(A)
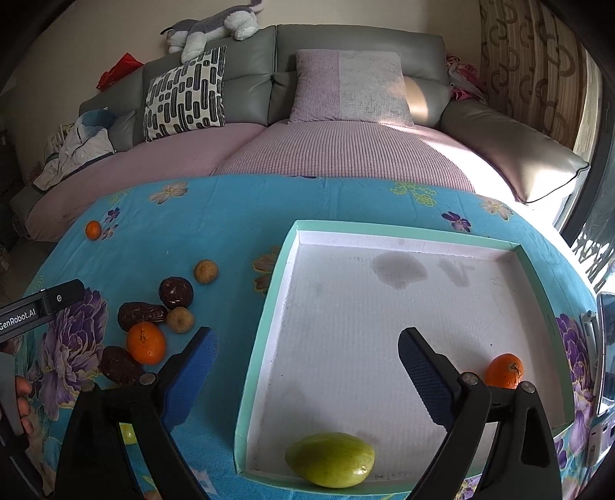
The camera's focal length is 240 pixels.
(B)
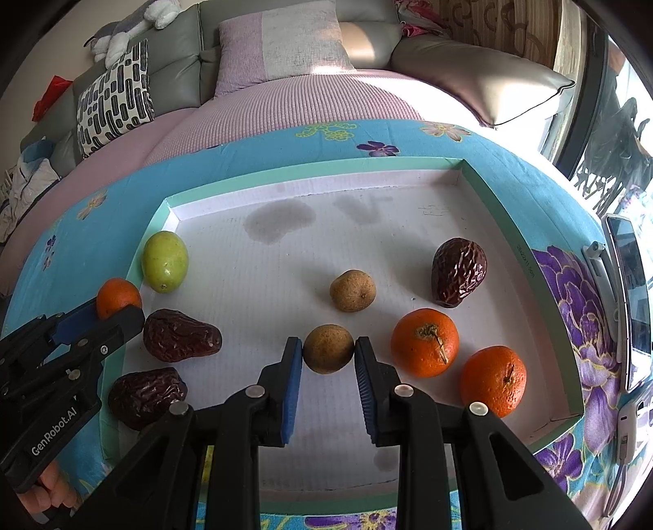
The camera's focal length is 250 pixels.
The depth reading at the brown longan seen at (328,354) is 11.6cm.
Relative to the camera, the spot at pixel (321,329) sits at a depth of 12.3cm.
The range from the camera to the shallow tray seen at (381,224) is 18.9cm.
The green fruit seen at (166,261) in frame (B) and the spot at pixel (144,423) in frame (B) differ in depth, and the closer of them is the spot at pixel (144,423) in frame (B).
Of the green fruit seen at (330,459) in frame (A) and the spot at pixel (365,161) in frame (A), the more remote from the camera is the spot at pixel (365,161) in frame (A).
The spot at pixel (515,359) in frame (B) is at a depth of 9.4cm.
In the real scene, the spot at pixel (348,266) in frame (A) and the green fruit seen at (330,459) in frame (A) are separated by 17.7cm, point to point.
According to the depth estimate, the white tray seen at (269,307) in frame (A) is 17.8cm from the camera.
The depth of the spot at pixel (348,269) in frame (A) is 23.5cm.
